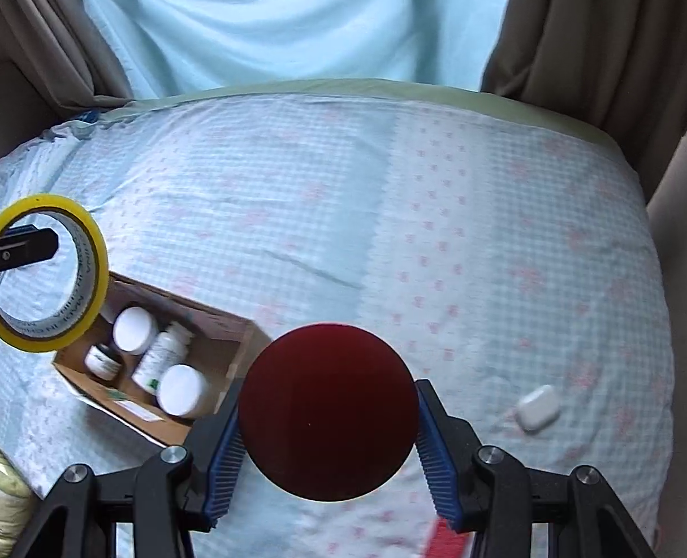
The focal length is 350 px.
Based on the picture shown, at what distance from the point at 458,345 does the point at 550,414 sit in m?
0.149

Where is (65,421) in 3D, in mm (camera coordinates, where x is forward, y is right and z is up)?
(418, -479, -239)

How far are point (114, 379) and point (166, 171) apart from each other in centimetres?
43.9

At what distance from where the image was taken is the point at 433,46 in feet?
2.454

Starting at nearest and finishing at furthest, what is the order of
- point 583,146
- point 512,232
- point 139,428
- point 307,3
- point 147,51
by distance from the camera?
point 139,428, point 512,232, point 583,146, point 307,3, point 147,51

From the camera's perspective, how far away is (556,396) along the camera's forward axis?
346mm

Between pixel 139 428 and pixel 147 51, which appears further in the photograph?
pixel 147 51

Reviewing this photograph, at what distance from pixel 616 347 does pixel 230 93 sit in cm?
93.2

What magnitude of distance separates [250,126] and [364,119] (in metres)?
0.239

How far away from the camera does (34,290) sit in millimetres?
568

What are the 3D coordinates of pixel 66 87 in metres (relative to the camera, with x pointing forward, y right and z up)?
(0.748, -0.915, 0.672)

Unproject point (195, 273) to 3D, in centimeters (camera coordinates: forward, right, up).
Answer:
(51.5, -23.3, 1.0)

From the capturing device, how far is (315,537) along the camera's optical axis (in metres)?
0.322

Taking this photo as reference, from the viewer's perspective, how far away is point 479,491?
5.9 centimetres

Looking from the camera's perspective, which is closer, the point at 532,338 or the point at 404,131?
the point at 532,338

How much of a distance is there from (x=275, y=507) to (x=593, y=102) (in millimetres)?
955

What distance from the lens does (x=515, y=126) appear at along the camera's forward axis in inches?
22.01

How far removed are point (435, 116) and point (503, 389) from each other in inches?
19.48

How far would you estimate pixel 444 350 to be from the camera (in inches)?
16.25

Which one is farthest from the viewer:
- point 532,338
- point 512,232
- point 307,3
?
point 307,3

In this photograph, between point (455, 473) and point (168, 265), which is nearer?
point (455, 473)

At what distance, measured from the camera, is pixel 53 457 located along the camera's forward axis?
0.385 m

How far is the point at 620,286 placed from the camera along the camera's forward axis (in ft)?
1.324
